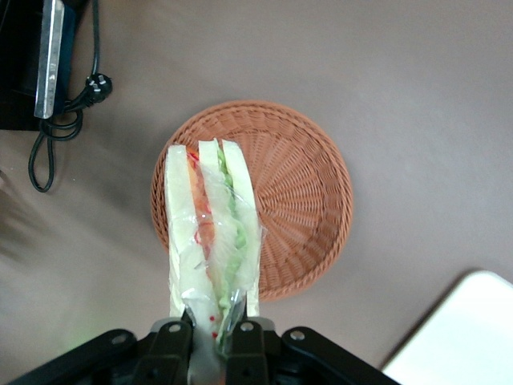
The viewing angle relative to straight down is 12 degrees.
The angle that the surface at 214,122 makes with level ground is 58 degrees.
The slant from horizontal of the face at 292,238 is 2 degrees.
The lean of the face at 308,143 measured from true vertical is 30 degrees.
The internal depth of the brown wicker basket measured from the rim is 0.042m.
